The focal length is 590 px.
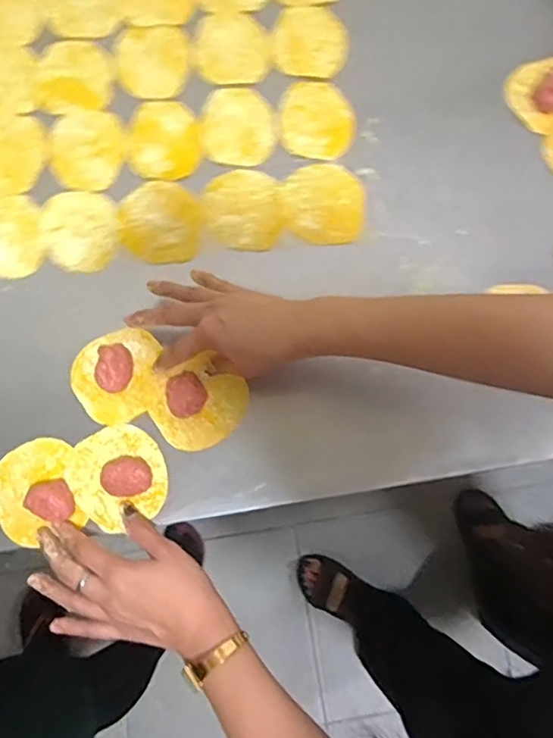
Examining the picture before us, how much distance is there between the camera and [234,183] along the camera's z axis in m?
0.568

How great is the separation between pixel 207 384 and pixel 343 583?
0.846 meters

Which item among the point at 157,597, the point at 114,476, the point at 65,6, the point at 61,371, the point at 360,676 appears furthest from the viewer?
the point at 360,676

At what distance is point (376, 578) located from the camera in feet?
4.095

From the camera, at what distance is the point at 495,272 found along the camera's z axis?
54.9 cm

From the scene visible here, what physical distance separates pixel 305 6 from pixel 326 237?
254mm

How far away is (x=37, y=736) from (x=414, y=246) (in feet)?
2.238

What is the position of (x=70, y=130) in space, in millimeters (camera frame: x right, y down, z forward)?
(-201, -233, 573)

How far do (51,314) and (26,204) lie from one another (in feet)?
0.359

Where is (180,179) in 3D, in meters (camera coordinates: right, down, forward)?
(-0.093, -0.183, 0.568)

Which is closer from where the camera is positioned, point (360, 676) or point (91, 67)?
point (91, 67)

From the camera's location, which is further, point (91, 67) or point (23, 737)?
point (23, 737)

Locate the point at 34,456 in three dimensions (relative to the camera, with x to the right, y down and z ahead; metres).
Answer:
(-0.210, 0.076, 0.508)

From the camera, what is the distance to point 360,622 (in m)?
1.199

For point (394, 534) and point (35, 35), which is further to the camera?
point (394, 534)

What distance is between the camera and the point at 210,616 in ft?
1.426

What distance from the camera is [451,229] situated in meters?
0.563

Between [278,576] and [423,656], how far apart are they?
33.0 cm

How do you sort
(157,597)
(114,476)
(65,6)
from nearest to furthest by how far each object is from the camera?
(157,597)
(114,476)
(65,6)

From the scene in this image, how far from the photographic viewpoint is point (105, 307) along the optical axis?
54.8 cm

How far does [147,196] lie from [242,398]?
0.214 metres

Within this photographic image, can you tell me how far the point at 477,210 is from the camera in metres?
0.567

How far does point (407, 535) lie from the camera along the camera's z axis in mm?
1278
